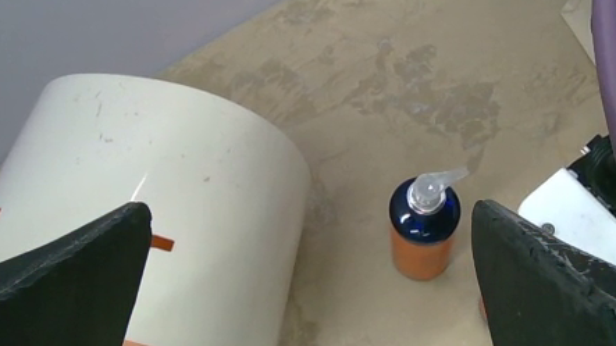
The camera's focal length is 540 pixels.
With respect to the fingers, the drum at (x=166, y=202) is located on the left.
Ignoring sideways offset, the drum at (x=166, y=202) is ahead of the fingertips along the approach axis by 107mm.
